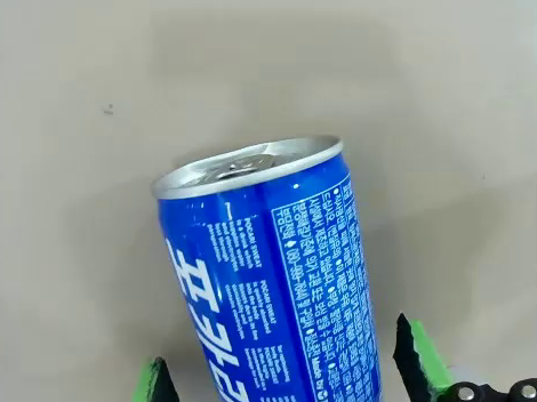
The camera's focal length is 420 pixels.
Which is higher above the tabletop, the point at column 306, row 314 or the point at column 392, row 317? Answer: the point at column 306, row 314
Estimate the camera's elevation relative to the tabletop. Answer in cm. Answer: 13.2 centimeters
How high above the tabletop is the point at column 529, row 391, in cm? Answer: 6.5 centimeters
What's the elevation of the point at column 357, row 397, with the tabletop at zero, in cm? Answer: 4.7 centimeters
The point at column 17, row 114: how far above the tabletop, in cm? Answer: 0.0 centimeters
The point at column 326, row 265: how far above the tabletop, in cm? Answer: 4.8 centimeters
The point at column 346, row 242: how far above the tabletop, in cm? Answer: 4.4 centimeters
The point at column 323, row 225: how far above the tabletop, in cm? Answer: 4.8 centimeters
